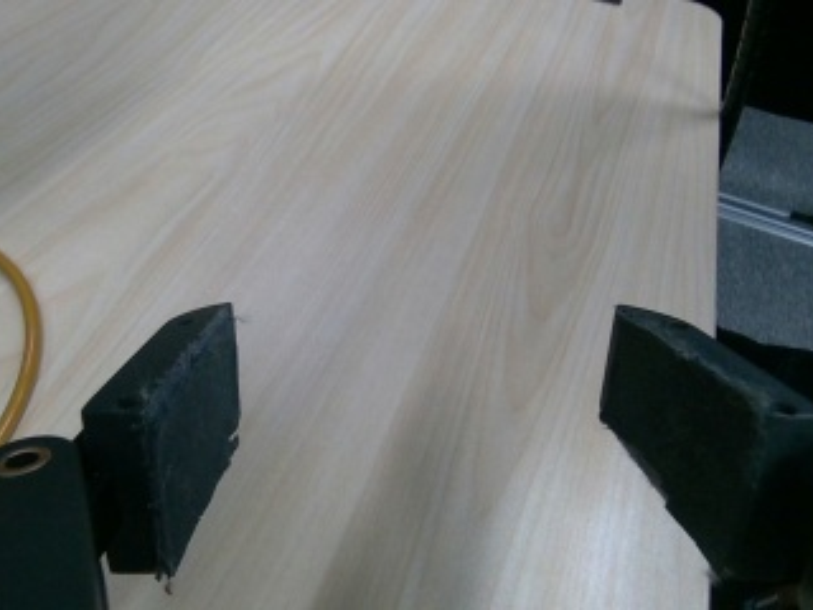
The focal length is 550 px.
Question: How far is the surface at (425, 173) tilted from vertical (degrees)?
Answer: 90 degrees

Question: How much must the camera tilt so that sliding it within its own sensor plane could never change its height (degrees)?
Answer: 38 degrees

